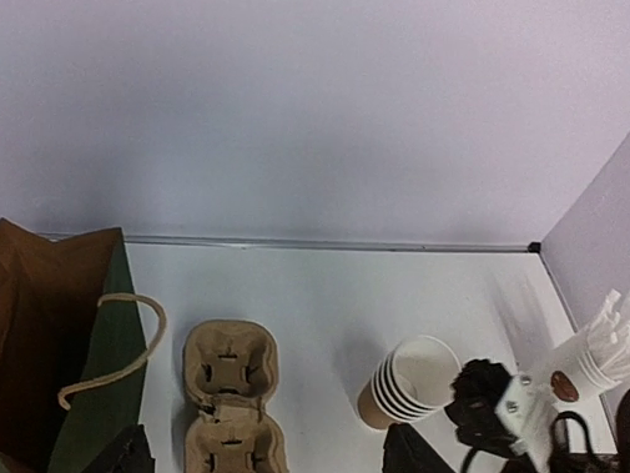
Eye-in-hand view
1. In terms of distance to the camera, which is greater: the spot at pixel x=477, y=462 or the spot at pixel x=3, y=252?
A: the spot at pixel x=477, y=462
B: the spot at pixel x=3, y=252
A: the spot at pixel x=477, y=462
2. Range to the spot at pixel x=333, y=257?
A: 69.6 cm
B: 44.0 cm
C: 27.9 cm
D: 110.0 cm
A: 69.6 cm
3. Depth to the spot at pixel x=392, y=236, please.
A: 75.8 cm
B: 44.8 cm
A: 75.8 cm
